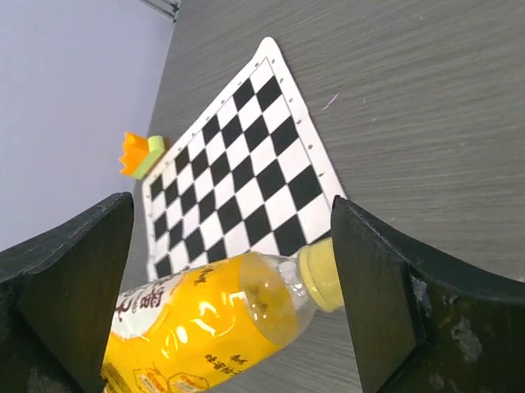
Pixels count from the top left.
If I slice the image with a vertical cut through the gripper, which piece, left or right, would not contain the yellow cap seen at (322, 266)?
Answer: Left.
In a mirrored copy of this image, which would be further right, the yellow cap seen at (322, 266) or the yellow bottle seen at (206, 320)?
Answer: The yellow bottle.
